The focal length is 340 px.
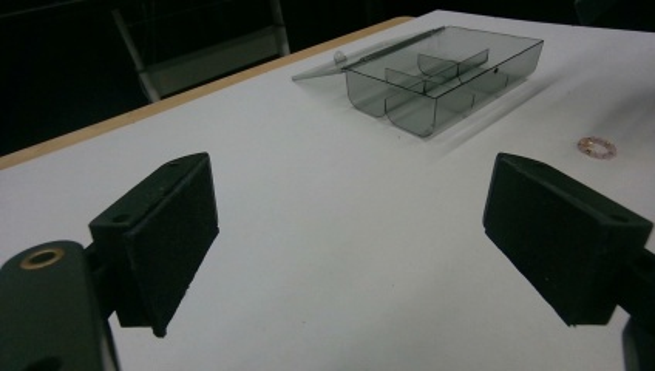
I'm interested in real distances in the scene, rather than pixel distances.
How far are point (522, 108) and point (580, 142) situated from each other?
0.238 feet

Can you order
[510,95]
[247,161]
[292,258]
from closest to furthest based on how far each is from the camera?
[292,258] → [247,161] → [510,95]

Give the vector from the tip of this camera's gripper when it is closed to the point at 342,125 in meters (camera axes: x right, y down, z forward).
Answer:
(0.011, -0.060, 0.256)

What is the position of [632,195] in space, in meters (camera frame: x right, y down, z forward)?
(0.214, 0.007, 0.234)

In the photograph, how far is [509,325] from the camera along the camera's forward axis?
0.175m

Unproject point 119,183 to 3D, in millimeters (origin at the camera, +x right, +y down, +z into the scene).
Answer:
(-209, -3, 334)

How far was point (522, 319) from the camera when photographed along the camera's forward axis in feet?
0.578

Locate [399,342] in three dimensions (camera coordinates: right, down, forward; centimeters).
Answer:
(3.8, 8.2, 17.6)

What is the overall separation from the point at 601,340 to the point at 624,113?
254 millimetres

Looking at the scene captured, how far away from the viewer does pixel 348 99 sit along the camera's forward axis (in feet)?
1.358

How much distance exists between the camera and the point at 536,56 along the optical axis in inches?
14.61

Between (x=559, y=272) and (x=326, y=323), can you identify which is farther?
(x=326, y=323)

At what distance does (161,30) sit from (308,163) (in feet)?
3.200

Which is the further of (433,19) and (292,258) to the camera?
(433,19)

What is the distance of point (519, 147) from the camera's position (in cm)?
29.4

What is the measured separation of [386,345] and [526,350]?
0.068m

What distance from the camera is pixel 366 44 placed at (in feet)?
1.872

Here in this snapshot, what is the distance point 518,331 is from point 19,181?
0.484 meters

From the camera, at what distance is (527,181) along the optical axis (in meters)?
0.085

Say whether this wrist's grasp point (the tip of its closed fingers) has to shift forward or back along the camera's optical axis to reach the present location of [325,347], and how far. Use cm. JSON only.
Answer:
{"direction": "forward", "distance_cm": 7.1}

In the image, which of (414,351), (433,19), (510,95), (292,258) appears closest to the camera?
(414,351)

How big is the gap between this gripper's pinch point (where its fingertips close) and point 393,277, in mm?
122

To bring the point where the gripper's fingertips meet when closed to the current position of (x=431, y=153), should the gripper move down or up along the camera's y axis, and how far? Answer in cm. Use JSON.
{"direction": "up", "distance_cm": 2.4}

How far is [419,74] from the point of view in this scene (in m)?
0.439

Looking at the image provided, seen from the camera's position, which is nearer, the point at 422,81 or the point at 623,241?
the point at 623,241

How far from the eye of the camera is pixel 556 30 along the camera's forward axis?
0.516 meters

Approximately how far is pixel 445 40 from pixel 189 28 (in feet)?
2.996
